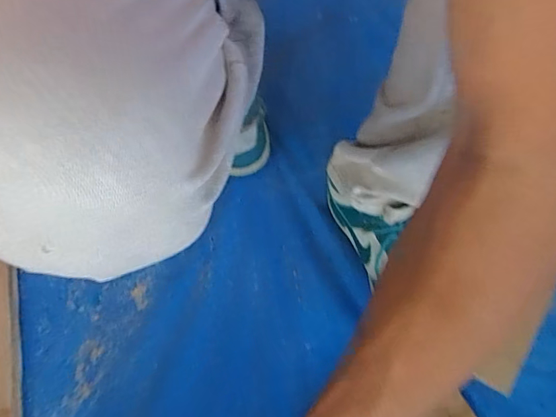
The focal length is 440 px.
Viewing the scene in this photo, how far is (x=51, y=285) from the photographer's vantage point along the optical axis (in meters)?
0.598

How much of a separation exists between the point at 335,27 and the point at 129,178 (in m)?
0.665

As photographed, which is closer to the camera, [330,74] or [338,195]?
[338,195]

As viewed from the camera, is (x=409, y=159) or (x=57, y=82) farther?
(x=409, y=159)

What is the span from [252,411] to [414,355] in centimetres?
33.2

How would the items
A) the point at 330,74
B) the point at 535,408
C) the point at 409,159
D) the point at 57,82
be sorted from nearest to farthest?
the point at 57,82, the point at 409,159, the point at 535,408, the point at 330,74

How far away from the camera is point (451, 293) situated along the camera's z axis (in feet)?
0.583

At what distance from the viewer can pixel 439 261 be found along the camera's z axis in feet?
0.599

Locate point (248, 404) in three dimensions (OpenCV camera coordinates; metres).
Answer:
(-0.029, 0.216, 0.484)

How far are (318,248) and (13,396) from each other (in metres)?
0.375

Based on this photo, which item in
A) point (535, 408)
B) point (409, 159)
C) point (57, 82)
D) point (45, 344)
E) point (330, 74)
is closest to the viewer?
point (57, 82)

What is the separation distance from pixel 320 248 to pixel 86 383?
310 millimetres

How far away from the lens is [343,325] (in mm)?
499

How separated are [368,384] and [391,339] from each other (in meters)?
0.031

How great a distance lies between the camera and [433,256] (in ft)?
0.614

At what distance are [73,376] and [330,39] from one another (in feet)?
2.014

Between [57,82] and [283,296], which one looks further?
[283,296]

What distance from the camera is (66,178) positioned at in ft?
0.542

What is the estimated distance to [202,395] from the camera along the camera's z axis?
498mm

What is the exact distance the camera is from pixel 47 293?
23.34 inches

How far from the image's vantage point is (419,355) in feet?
0.650

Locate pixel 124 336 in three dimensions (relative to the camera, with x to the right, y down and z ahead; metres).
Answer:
(-0.179, 0.153, 0.551)

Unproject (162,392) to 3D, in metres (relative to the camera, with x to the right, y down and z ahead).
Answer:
(-0.125, 0.207, 0.509)
